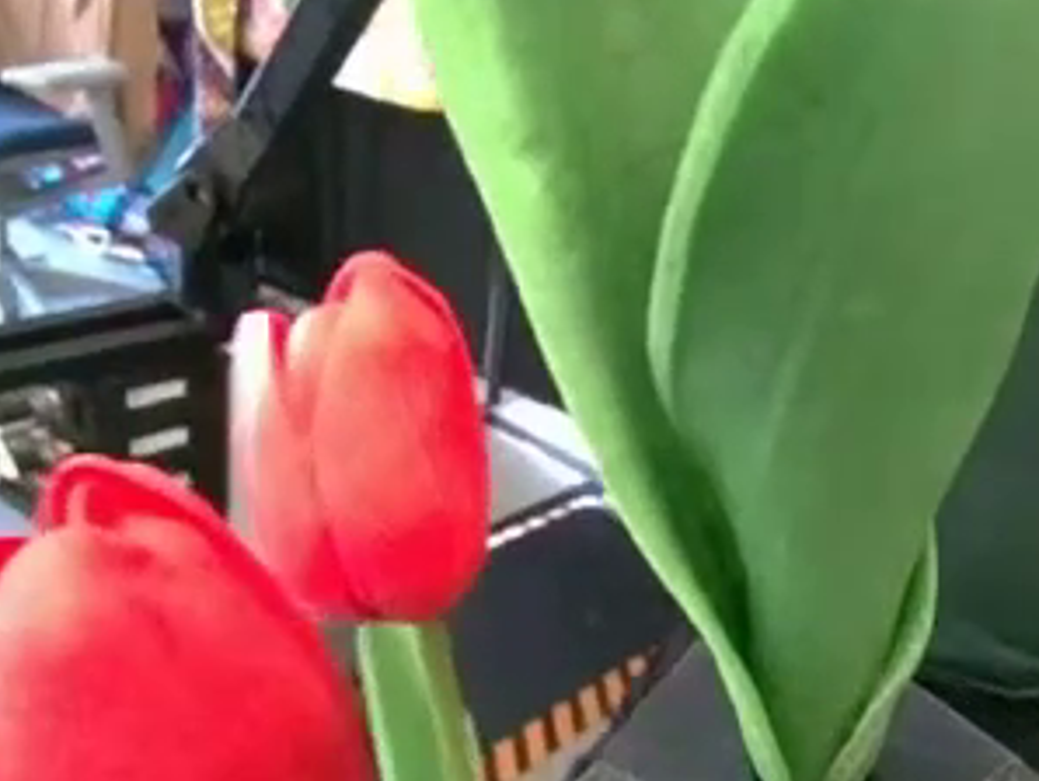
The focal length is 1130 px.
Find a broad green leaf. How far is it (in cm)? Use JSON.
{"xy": [925, 36], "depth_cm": 6.5}
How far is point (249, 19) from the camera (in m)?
2.767
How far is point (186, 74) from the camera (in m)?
2.930
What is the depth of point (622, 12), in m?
0.071
